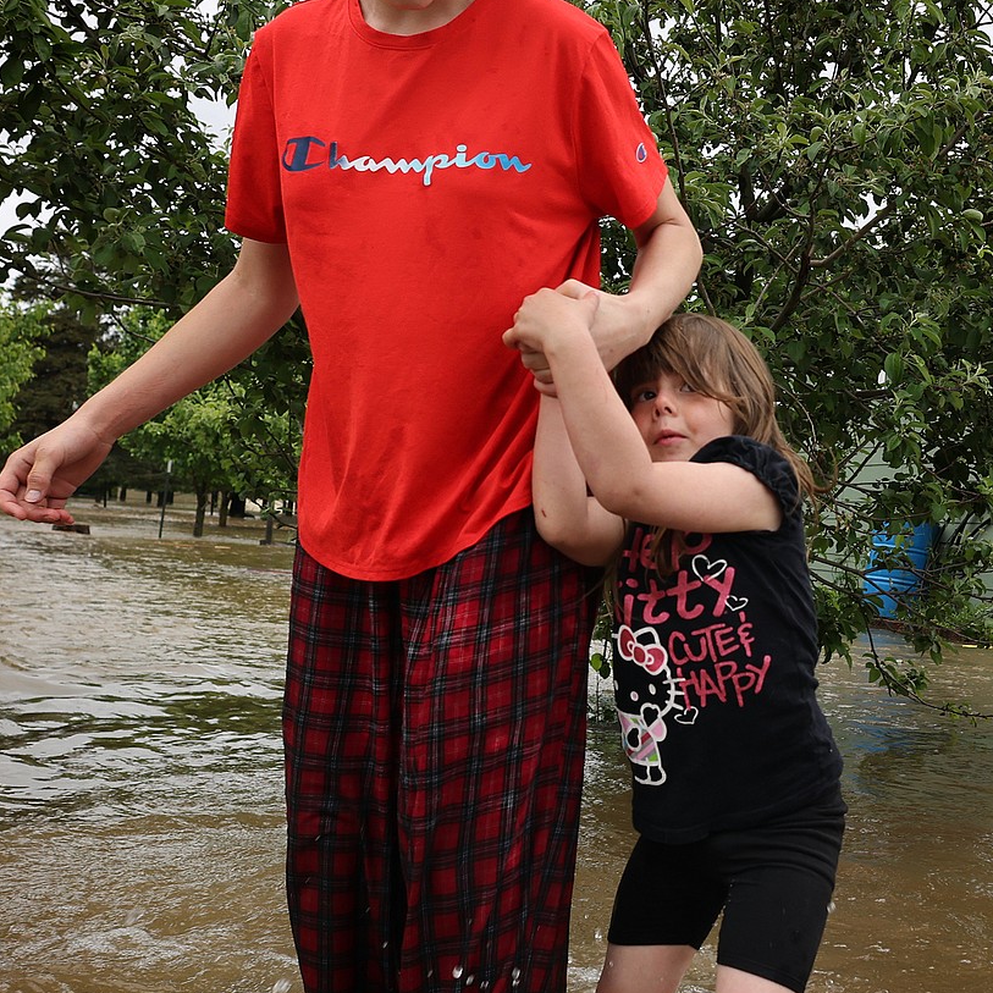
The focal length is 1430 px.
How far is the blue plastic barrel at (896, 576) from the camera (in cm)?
547.7
